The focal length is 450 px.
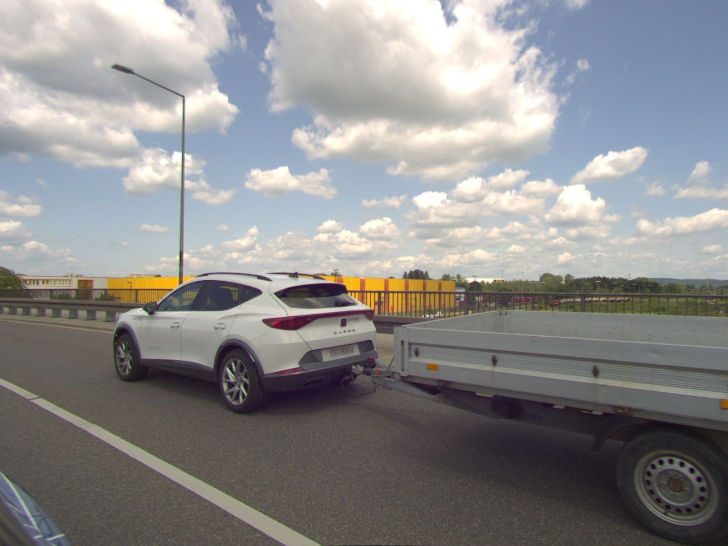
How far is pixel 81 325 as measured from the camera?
1471 centimetres

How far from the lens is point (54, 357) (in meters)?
8.96

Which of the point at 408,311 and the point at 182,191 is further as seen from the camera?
the point at 182,191

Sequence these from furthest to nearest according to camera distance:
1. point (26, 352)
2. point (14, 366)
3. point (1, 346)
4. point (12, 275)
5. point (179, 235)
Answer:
point (12, 275) > point (179, 235) > point (1, 346) > point (26, 352) > point (14, 366)

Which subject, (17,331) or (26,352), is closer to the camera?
(26,352)

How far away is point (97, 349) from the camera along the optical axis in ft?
32.5

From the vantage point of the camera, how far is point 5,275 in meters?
69.3

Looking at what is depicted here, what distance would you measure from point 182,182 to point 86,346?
910 cm

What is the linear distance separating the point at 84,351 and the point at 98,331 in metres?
4.37

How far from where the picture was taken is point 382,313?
4210 millimetres

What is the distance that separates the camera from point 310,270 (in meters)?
5.05

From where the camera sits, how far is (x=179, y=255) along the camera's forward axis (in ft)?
58.6

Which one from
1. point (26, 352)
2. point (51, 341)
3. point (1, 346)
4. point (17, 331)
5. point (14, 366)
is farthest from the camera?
point (17, 331)

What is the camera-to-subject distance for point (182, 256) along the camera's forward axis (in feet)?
58.8

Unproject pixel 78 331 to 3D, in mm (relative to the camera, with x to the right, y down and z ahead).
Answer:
(-8257, 1663, 13451)

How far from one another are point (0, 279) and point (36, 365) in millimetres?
74826

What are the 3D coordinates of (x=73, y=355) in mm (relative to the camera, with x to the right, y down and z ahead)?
(-5740, 1581, 9179)

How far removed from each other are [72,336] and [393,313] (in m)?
11.5

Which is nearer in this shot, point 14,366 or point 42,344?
point 14,366

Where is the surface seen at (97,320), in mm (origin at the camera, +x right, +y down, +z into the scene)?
(-9425, 1623, 16420)

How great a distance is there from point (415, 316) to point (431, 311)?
1.26 ft

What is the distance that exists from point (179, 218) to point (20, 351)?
8762mm

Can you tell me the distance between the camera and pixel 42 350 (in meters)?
10.0
